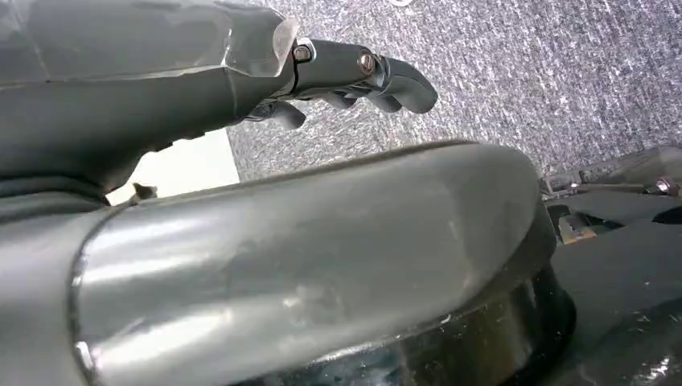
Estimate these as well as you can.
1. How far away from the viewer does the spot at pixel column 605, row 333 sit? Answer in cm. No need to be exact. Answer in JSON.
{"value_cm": 8}
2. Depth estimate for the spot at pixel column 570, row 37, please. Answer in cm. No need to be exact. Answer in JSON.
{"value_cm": 60}
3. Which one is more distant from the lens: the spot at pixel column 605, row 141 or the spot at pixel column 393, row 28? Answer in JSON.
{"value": "spot at pixel column 393, row 28"}
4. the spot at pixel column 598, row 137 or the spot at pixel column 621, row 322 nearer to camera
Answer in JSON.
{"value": "spot at pixel column 621, row 322"}
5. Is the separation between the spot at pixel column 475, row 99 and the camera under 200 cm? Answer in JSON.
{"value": true}
